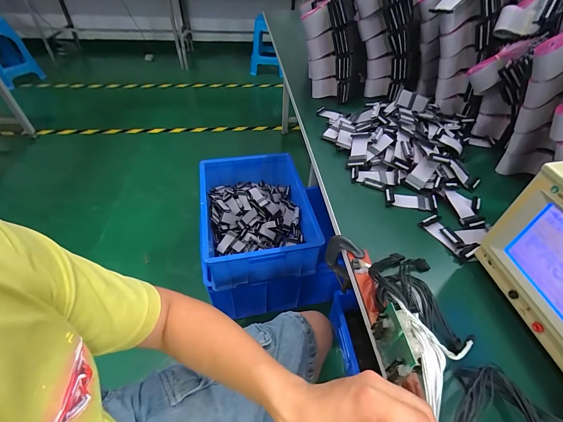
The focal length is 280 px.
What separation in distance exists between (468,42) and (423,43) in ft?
0.413

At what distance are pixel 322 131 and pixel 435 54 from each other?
411mm

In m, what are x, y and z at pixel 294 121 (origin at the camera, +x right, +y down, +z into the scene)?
(0.099, -0.661, 2.080)

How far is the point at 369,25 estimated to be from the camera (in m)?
0.702

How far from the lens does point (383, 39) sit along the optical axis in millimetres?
726

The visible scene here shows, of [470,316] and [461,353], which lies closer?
[461,353]

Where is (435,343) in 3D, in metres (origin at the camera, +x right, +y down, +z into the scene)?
(0.172, 0.148, 0.318)

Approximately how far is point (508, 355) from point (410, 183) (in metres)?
0.308

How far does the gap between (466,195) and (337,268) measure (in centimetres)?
29.3

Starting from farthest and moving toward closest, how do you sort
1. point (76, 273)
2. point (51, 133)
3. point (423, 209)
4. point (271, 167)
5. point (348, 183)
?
1. point (51, 133)
2. point (271, 167)
3. point (348, 183)
4. point (423, 209)
5. point (76, 273)

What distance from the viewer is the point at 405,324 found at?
0.968 feet

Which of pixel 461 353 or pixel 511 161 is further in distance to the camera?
pixel 511 161

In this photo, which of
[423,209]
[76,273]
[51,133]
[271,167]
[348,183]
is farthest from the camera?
[51,133]

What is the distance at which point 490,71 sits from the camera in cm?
60.8

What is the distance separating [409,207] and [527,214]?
0.188 metres

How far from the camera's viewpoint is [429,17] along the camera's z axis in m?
0.703

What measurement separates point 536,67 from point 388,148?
24.9 cm

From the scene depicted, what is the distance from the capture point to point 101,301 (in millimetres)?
300

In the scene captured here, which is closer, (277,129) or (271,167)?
(271,167)

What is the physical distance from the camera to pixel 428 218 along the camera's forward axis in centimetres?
49.1

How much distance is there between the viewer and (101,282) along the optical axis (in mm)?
307

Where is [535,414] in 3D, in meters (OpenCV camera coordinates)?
(0.252, 0.202, 0.281)

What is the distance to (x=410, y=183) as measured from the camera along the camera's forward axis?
0.555 m
